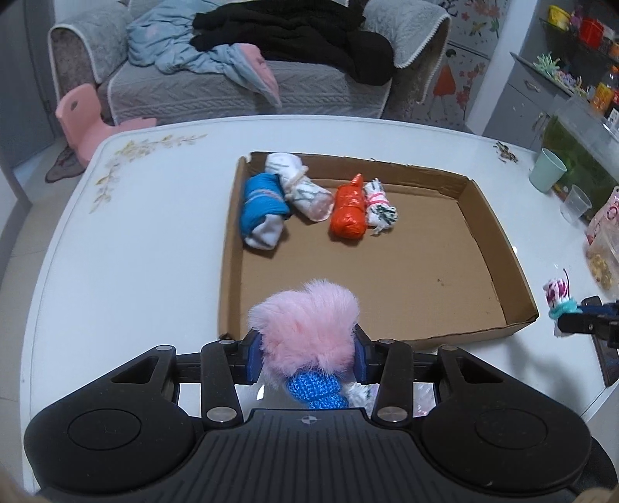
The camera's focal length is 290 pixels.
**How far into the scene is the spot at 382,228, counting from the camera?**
Depth: 32.0 cm.

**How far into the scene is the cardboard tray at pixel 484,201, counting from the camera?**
Depth: 32.4 cm.

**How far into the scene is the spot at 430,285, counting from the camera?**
Depth: 29.3 cm.

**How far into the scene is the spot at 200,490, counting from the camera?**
Depth: 3.6 cm.

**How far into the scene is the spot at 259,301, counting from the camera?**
Depth: 26.2 cm.

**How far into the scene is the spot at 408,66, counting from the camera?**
Depth: 94.5 cm.

